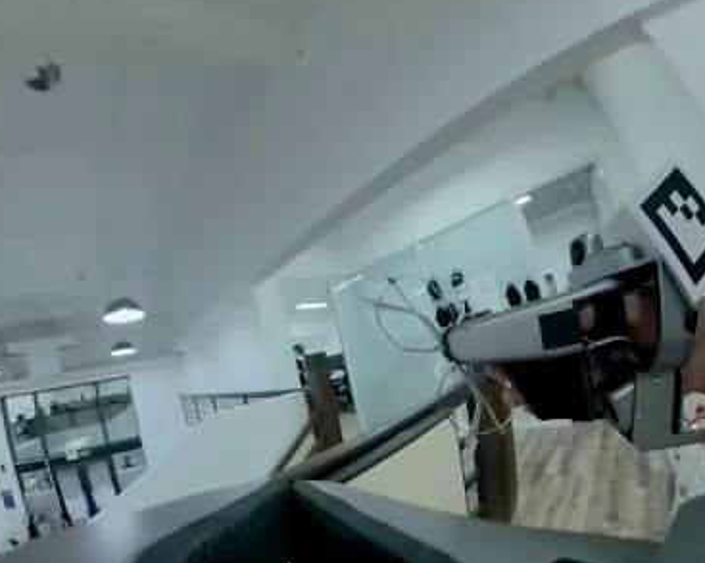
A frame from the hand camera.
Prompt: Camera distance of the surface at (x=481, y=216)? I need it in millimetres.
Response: Its depth is about 3304 mm.

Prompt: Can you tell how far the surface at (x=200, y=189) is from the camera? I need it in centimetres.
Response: 334.0 cm, roughly.

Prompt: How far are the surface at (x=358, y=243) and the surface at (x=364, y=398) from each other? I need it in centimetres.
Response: approx 234.6 cm

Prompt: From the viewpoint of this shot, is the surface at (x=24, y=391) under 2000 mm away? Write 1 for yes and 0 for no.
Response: 0

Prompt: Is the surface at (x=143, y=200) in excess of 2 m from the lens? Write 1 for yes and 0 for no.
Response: 1

